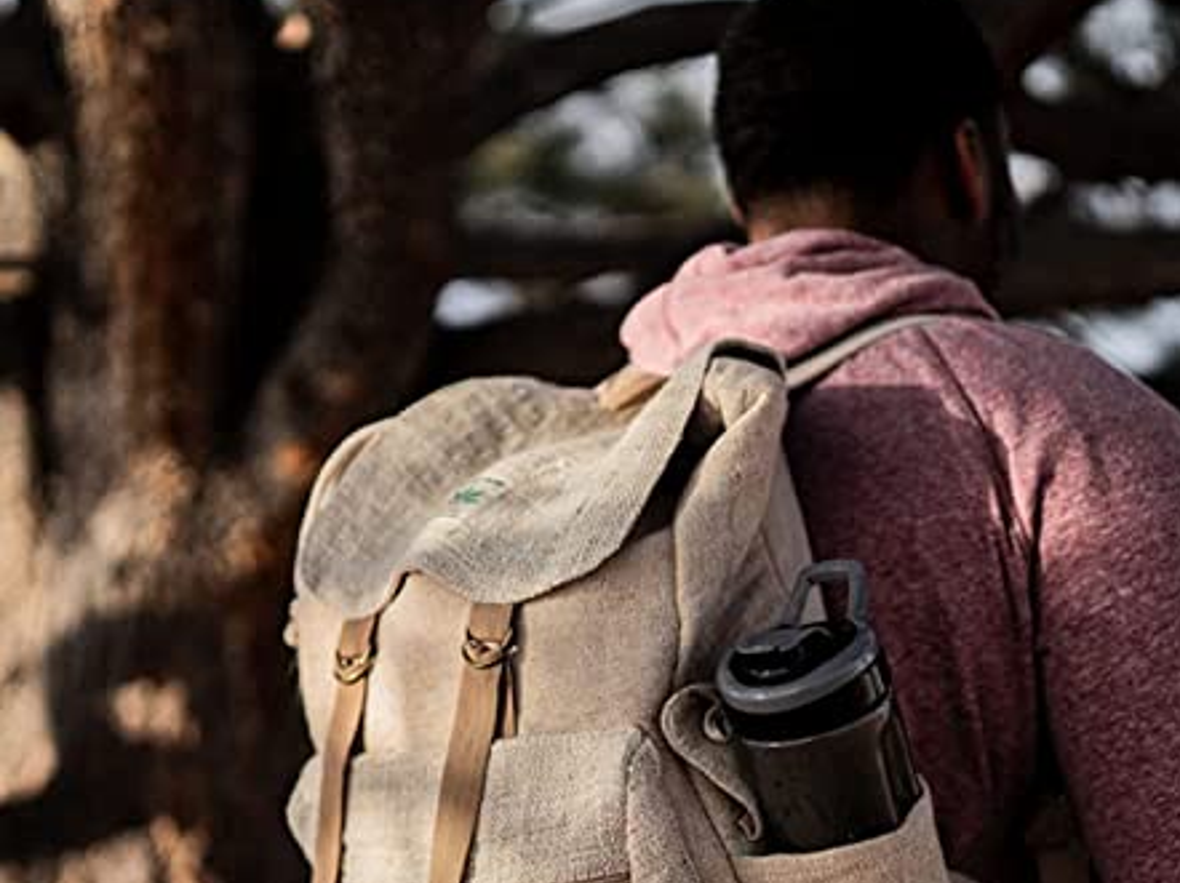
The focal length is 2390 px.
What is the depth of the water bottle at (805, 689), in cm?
118.4
